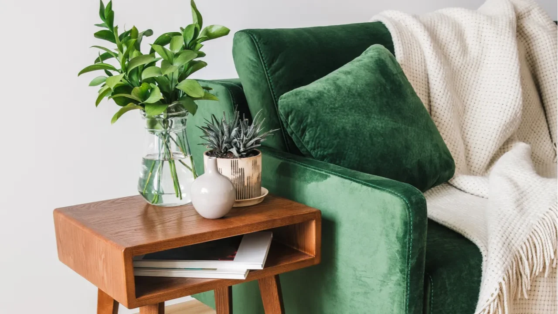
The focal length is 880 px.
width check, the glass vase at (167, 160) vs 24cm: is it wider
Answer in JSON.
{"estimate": false}
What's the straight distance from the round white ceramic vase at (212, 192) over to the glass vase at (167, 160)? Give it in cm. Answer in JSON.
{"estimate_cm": 14.4}
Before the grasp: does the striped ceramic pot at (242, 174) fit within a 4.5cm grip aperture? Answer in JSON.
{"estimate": false}
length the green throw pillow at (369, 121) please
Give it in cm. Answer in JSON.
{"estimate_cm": 41.7}
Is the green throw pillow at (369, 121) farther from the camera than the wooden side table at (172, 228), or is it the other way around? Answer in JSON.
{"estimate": "green throw pillow"}
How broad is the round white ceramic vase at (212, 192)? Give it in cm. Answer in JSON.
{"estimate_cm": 8.8}
